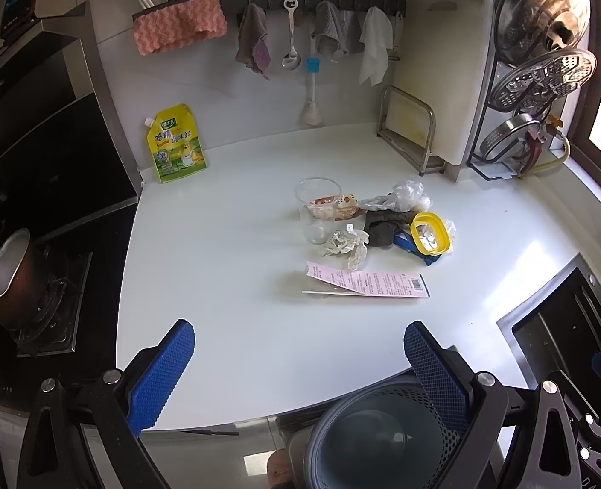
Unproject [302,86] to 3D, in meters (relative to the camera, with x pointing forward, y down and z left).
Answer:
(0.554, -0.382, -0.006)

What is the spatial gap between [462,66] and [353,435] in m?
0.818

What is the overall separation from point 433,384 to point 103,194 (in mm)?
700

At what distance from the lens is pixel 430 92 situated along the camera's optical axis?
44.9cm

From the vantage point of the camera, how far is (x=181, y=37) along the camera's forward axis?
32.2cm

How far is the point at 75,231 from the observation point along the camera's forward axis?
1.621 ft

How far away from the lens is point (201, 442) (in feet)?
2.583

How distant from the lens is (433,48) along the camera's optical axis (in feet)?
1.299

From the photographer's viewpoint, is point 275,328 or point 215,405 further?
point 275,328

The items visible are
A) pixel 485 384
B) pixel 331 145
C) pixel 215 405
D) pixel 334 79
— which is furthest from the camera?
pixel 331 145

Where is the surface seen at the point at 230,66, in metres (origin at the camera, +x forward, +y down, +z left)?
(0.469, -0.397, 0.155)

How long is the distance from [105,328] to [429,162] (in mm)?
754

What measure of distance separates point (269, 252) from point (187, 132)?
37.0 cm

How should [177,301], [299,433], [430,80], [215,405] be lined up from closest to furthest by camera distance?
1. [215,405]
2. [177,301]
3. [430,80]
4. [299,433]

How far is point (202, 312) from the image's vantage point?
35.4 centimetres

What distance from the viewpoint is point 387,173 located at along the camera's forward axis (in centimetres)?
56.5

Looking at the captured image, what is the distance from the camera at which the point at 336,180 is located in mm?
546

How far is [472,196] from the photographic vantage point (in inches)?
20.13

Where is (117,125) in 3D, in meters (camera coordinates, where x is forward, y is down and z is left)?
(0.449, -0.277, 0.421)

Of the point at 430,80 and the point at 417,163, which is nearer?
the point at 430,80

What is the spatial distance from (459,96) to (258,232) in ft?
1.559

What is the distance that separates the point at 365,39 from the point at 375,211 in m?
0.397

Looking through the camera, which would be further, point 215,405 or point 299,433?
point 299,433
